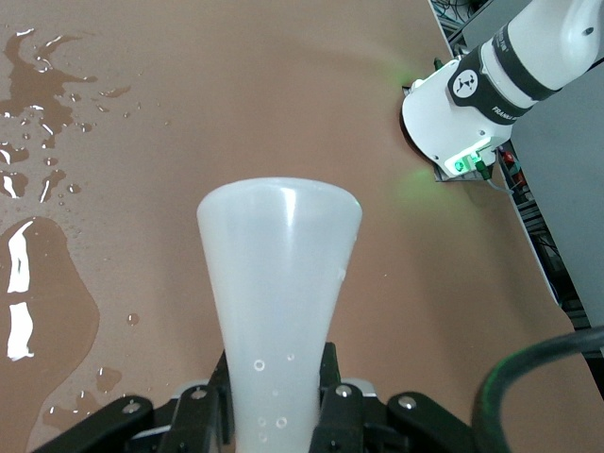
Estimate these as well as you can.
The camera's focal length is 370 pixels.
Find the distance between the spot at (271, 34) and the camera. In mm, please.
527 mm from the camera.
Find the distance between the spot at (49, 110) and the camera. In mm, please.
344 mm from the camera.
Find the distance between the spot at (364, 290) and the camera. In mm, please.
454 mm from the camera.
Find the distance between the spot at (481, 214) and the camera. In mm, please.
633 mm from the camera.
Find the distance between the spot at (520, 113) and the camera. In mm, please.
509 mm from the camera.
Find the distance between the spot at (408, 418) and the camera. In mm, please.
101 mm from the camera.
